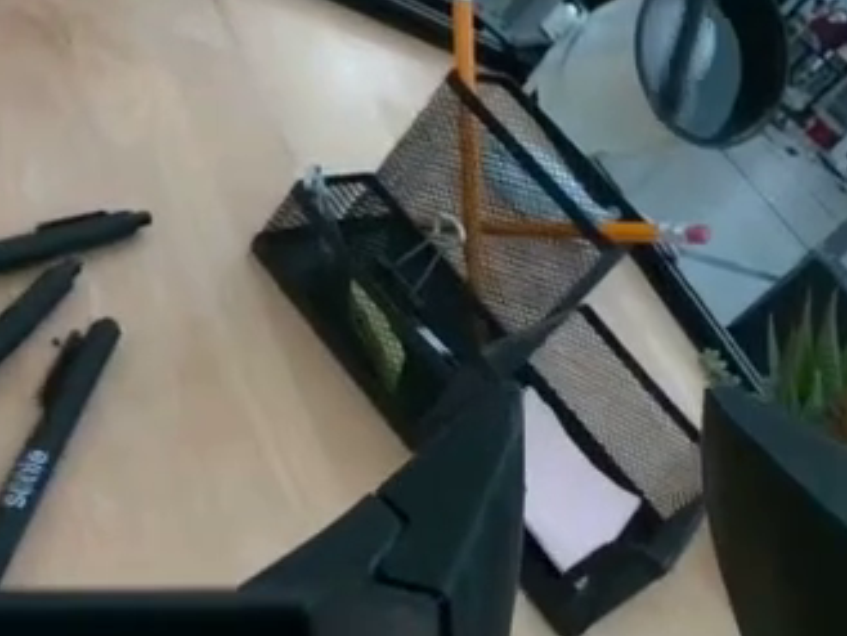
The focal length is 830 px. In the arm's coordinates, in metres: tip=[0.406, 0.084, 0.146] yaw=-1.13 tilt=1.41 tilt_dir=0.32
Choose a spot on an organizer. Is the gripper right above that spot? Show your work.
Organizer: at (474, 292)
Going straight down, the gripper lands: below the image
Offset right in the image ≈ 0.046 m
Offset up in the image ≈ 0.222 m
Image right, in the arm's axes = (cos(yaw), sin(yaw)) = (cos(-1.13), sin(-1.13)) = (0.427, -0.904)
Image up, in the arm's axes = (-sin(yaw), cos(yaw)) = (0.904, 0.427)
Move = offset right · image right + offset up · image up = 0.046 · (0.427, -0.904) + 0.222 · (0.904, 0.427) = (0.220, 0.053) m
New position = tip + move = (0.406, 0.084) + (0.220, 0.053) = (0.626, 0.137) m
Distance to move = √(0.220² + 0.053²) = 0.226 m
Lined up (within 0.02 m)? 0.226 ≥ 0.02, so no
